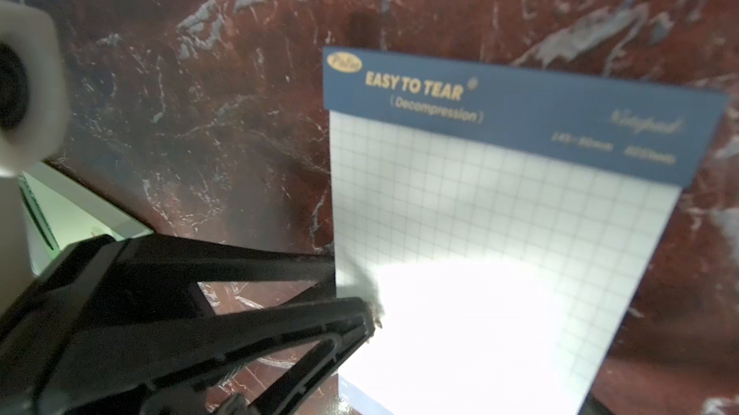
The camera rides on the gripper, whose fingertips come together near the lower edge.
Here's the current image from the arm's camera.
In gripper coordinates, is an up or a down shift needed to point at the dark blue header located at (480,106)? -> Up.
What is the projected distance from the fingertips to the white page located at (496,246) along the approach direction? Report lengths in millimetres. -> 13 mm.
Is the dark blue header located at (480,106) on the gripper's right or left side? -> Right.
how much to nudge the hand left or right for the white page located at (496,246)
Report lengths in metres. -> Right 0.023 m.
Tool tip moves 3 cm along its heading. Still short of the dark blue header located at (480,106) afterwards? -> Nope.
